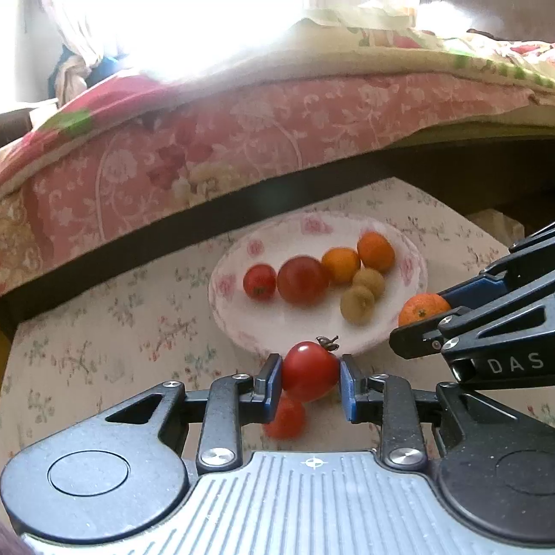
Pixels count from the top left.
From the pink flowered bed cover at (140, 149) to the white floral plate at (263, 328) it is 24.1 cm.
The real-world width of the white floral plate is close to 17.9 cm.
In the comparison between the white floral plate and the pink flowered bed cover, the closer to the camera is the white floral plate.
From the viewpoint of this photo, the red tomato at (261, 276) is 26.5 cm away.
